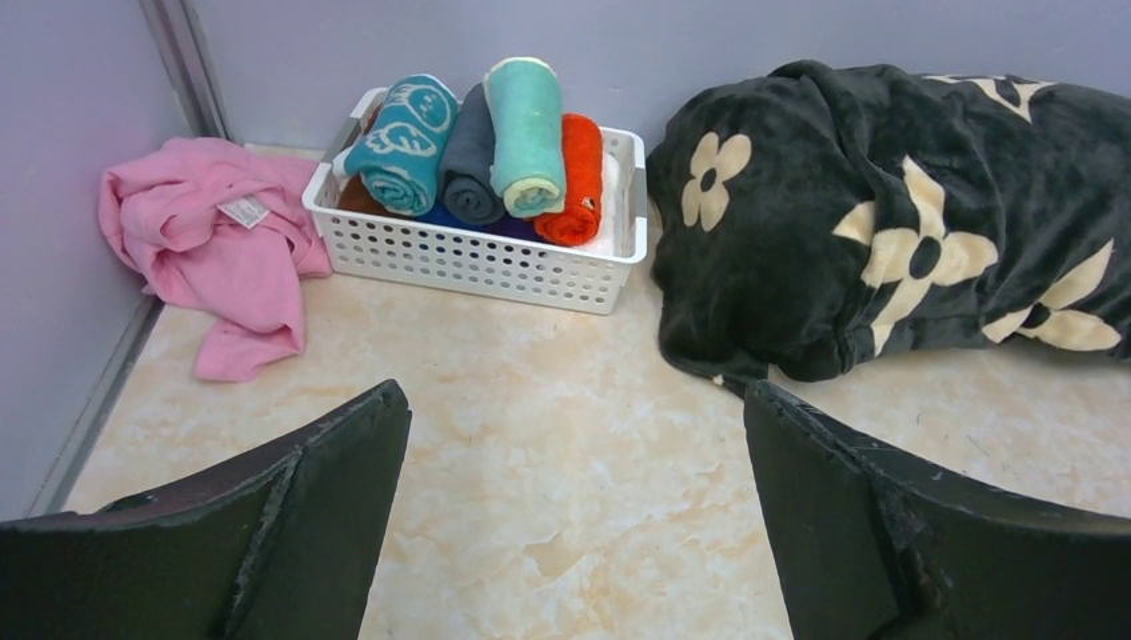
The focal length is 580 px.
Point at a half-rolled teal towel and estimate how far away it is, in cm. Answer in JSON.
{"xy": [520, 83], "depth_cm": 49.3}
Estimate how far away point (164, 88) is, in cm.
56.2
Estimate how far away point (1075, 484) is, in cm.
52.2
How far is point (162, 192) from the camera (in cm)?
47.3
